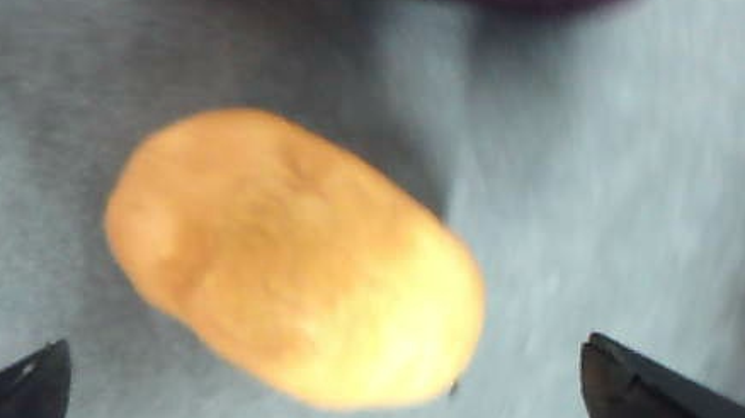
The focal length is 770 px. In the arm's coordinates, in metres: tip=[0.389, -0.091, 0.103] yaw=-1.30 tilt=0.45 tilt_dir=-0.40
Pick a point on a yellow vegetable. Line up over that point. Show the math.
Yellow vegetable: pixel (320, 281)
Spot straight below the gripper: (280, 329)
Gap right in the picture ≈ 0.008 m
Gap up in the picture ≈ 0.010 m
Picture right, in the arm's axes = (cos(yaw), sin(yaw)) = (cos(-1.30), sin(-1.30)) = (0.267, -0.964)
Picture up, in the arm's axes = (-sin(yaw), cos(yaw)) = (0.964, 0.267)
Move = gap right × picture right + gap up × picture up = 0.008 × (0.267, -0.964) + 0.010 × (0.964, 0.267) = (0.012, -0.005) m
New position = tip + move = (0.389, -0.091) + (0.012, -0.005) = (0.401, -0.096) m
Length of the move = √(0.012² + (-0.005)²) = 0.013 m
Already lined up (within 0.02 m)? 0.013 < 0.02, so yes
